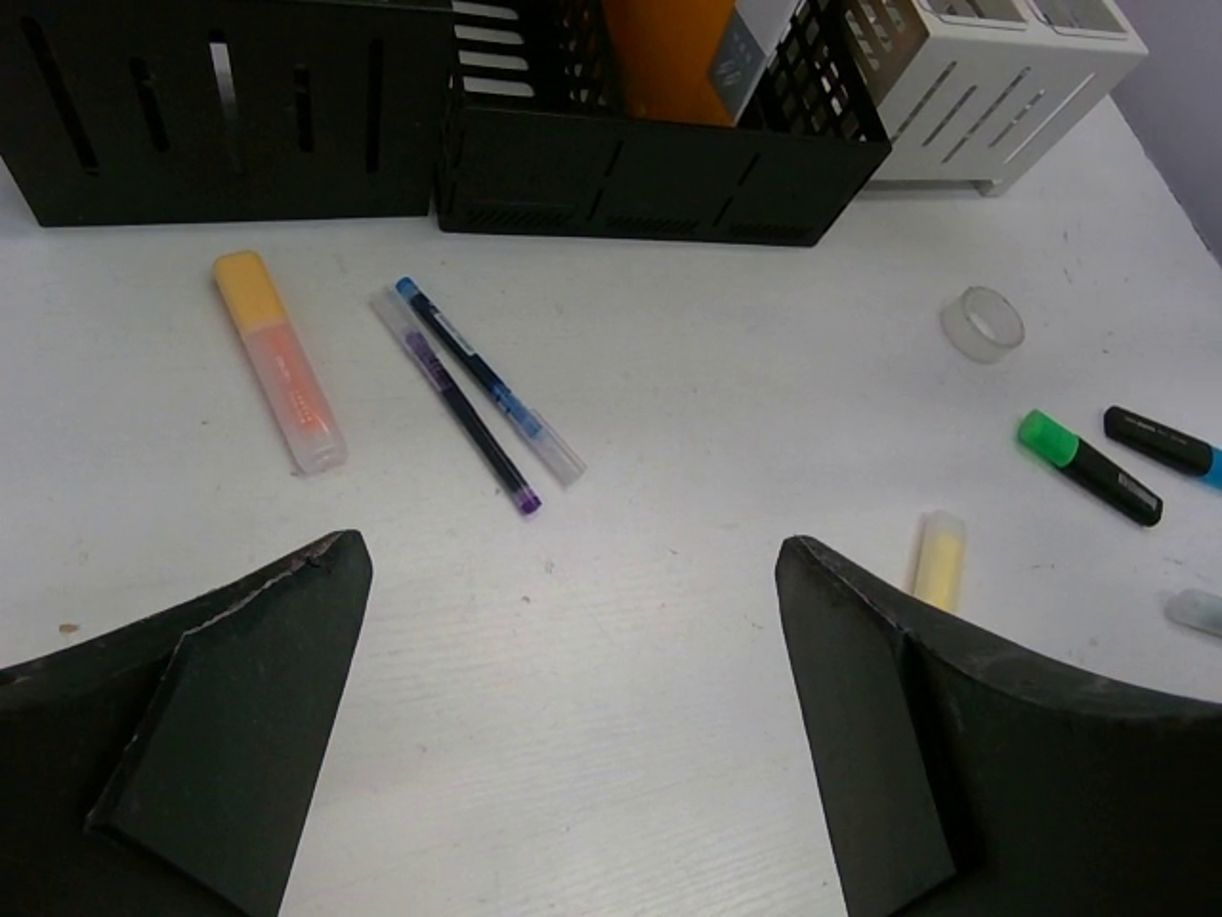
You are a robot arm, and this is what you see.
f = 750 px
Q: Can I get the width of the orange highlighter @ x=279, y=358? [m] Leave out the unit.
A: 0.023
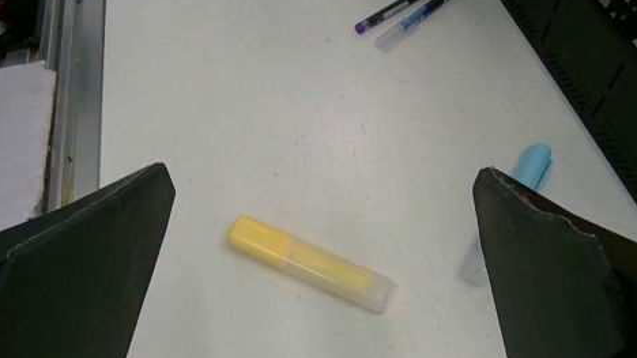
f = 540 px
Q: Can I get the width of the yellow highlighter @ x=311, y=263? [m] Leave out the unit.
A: 0.024
